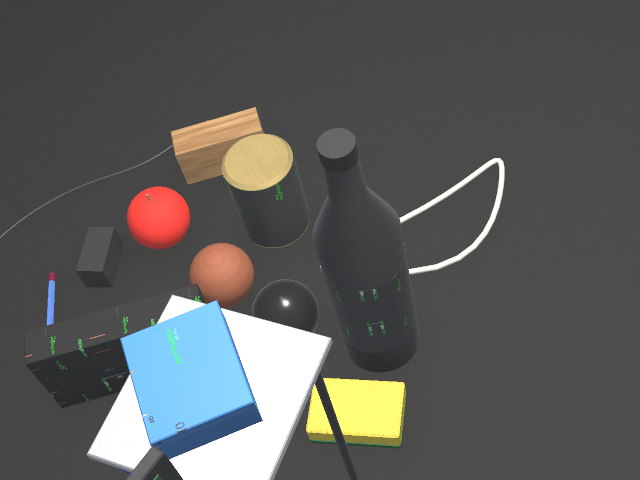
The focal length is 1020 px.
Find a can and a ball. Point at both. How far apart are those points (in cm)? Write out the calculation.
Can: pixel (266, 190), depth ≈ 101.3 cm
Ball: pixel (222, 274), depth ≈ 101.5 cm
Difference across the image ≈ 9.5 cm
Depth difference = 101.5 - 101.3 = 0.2 cm
Distance = sqrt(difference across the image^2 + depth difference^2) = sqrt(9.5^2 + 0.2^2) = 9.5 cm
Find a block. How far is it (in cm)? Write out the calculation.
Position in the image: (100, 257)
Edges: (91, 286), (107, 227)
Apparent span = sqrt((107 - 91)^2 + (286 - 227)^2) = 61 px
True span ≈ 6.7 cm
Depth = focal length * true span / apparent span = 1020 * 6.7 / 61 = 112.0 cm
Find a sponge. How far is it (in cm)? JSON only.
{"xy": [360, 413], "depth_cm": 94.1}
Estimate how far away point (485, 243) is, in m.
1.057
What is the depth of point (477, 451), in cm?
92.9
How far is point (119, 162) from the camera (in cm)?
120.8
